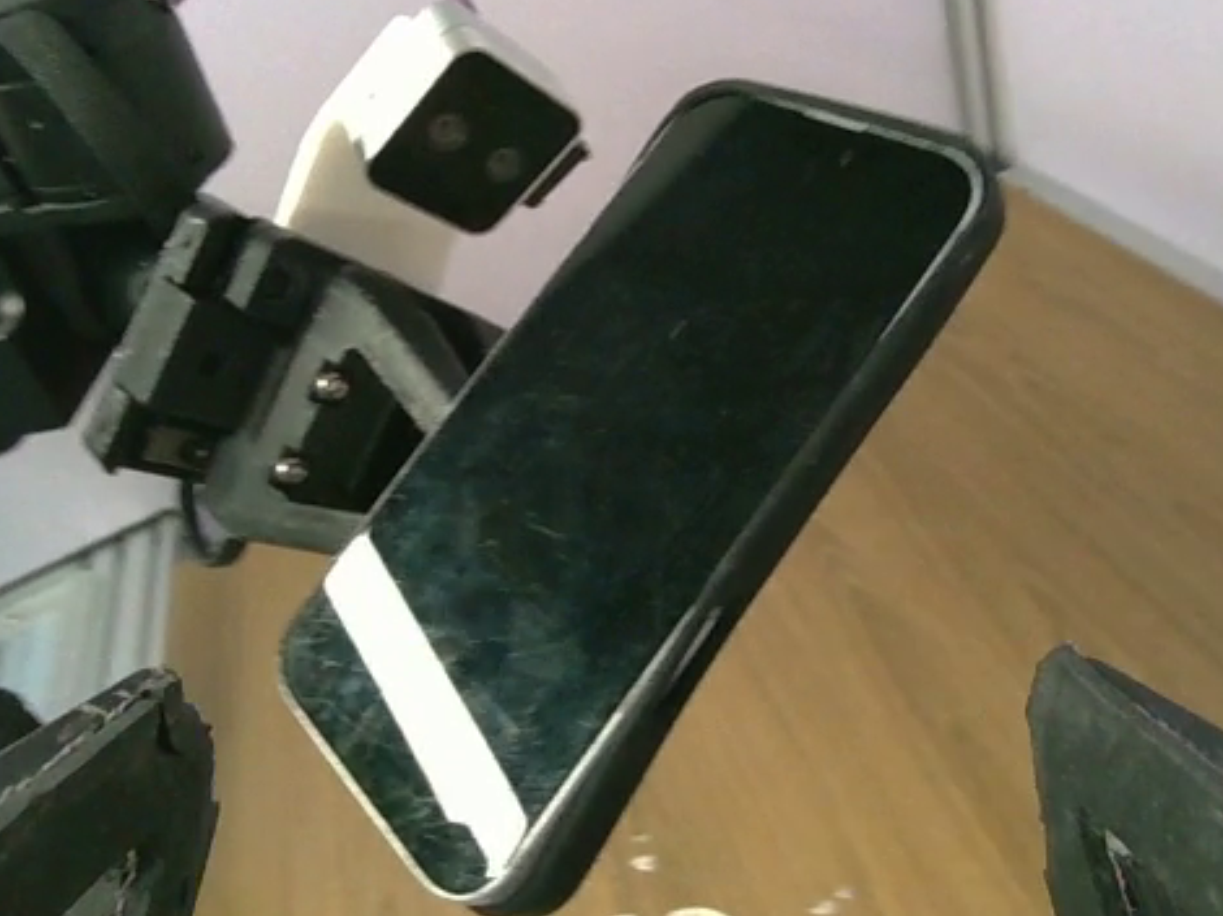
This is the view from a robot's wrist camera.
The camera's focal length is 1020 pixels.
Q: The phone, length end to end, in mm? Number only.
A: 150
Q: Report the depth value at the phone. I need it in mm. Number only.
A: 170
